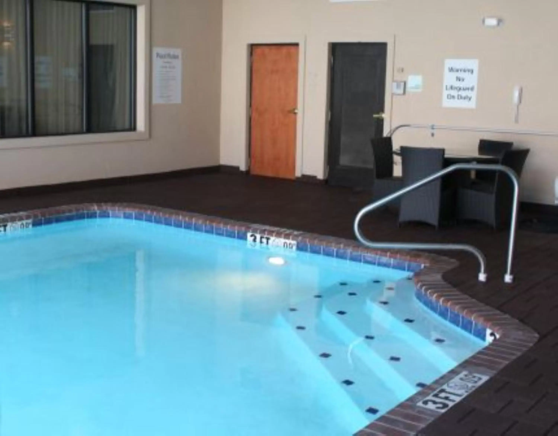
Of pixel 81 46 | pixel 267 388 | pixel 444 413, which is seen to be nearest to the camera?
pixel 444 413

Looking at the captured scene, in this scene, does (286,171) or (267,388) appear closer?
(267,388)

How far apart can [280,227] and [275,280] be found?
1.32 m

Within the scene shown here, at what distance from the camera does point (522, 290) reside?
574 cm

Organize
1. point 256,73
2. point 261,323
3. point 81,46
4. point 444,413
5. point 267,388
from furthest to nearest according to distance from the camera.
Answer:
point 256,73 → point 81,46 → point 261,323 → point 267,388 → point 444,413

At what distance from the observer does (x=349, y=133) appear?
11.0 meters

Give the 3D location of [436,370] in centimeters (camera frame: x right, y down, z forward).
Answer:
(96, 93, 481)

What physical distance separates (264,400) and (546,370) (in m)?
1.51

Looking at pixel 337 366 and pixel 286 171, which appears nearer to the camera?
pixel 337 366

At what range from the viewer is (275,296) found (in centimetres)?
633

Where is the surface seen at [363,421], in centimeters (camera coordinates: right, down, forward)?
(44, 106, 407)

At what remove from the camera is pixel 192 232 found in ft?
27.5

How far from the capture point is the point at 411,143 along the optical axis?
33.9 ft

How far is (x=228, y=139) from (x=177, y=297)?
20.7 feet

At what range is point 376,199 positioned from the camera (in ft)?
28.4

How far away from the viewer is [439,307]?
5.58 meters

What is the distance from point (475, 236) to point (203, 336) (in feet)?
11.3

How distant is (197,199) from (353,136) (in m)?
2.53

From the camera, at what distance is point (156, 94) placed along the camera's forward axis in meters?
11.1

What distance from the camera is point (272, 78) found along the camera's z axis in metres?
11.7

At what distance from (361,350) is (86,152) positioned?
6203mm

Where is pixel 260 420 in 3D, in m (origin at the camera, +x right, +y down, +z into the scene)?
(-0.10, 1.04, 4.05)

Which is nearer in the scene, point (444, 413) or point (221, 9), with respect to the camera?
point (444, 413)
